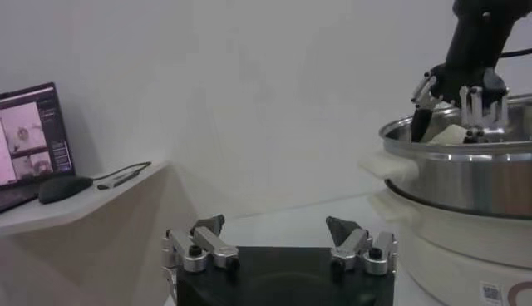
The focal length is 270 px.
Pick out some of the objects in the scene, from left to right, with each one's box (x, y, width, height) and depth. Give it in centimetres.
- laptop: [0, 83, 75, 130], 70.7 cm
- black computer mouse: [38, 175, 55, 29], 52.8 cm
- white electric steamer pot: [360, 95, 172, 211], 28.3 cm

